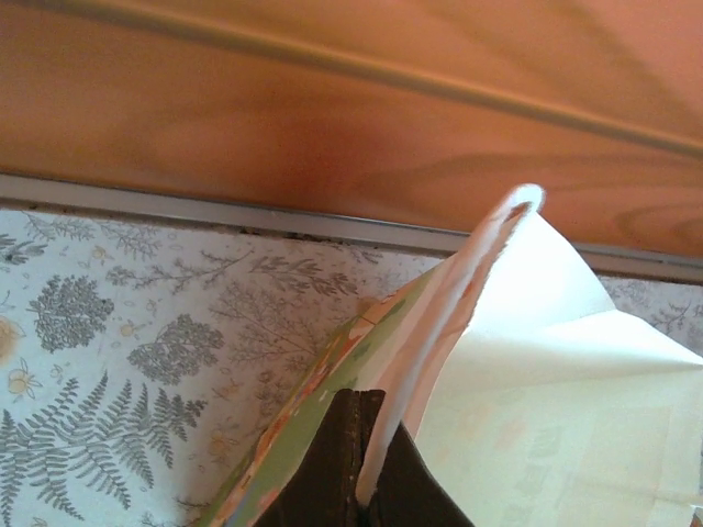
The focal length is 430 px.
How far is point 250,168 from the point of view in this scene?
39.3 cm

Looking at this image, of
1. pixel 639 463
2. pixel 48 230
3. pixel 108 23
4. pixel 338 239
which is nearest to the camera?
pixel 639 463

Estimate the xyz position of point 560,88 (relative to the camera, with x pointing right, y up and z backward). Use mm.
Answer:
(157, 131, -320)

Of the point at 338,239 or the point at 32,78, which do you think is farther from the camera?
the point at 338,239

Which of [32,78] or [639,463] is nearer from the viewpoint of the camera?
[639,463]

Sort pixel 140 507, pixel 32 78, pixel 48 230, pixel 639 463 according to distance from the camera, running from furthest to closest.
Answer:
pixel 48 230 > pixel 140 507 > pixel 32 78 > pixel 639 463

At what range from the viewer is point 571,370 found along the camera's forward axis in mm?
194

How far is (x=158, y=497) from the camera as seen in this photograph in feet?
1.05

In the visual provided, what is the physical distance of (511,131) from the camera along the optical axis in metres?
0.36

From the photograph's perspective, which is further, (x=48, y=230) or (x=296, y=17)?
(x=48, y=230)

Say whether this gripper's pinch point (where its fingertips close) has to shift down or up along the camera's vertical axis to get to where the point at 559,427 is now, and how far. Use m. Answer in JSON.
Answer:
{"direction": "down", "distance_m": 0.042}

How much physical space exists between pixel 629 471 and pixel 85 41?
0.37 m

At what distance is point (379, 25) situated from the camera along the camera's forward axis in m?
0.26

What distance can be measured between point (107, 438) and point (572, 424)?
320 millimetres

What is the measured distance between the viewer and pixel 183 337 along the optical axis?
0.36m

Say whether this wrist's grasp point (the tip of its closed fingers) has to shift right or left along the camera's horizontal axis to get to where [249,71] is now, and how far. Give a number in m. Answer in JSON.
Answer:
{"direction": "left", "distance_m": 0.072}

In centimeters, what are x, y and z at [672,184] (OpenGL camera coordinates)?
(34.7, 8.4, -45.9)

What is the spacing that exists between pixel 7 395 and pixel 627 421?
39.6 cm

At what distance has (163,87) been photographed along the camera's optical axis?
301 mm

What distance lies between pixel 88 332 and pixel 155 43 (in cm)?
22.6

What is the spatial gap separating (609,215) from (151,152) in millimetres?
508

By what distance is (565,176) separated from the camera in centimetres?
43.2

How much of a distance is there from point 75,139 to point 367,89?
0.24 m

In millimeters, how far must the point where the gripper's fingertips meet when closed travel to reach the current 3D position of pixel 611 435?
151

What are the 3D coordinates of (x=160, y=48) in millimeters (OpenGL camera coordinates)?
(-123, 137, -273)

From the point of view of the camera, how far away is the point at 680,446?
0.575ft

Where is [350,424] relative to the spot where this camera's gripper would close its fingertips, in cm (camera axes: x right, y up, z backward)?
(-0.2, 0.5, 2.1)
